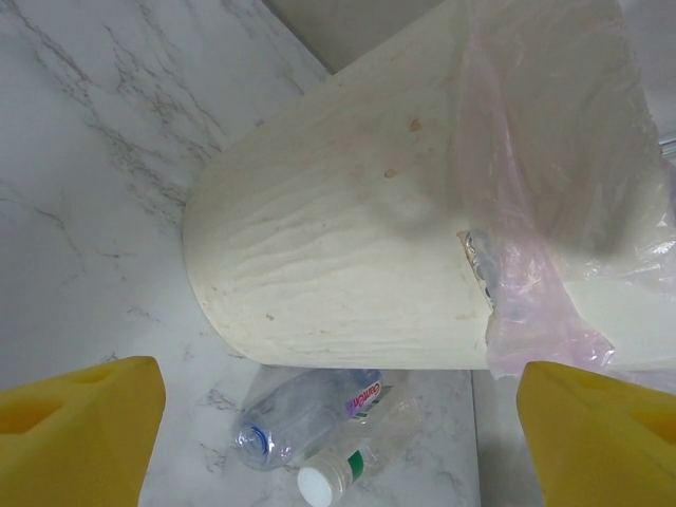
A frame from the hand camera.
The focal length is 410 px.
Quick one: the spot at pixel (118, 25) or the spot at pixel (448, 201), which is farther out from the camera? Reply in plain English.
Of the spot at pixel (448, 201) and the spot at pixel (118, 25), the one with the larger depth is the spot at pixel (118, 25).
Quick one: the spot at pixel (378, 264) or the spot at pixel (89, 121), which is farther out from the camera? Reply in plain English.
Of the spot at pixel (89, 121) and the spot at pixel (378, 264), the one with the larger depth is the spot at pixel (89, 121).
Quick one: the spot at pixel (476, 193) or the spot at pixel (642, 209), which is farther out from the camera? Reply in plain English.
Of the spot at pixel (642, 209) and the spot at pixel (476, 193), the one with the larger depth is the spot at pixel (476, 193).
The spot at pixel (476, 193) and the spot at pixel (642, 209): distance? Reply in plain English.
The straight-line distance between the spot at pixel (476, 193) and the spot at pixel (642, 209) is 5.8 centimeters.
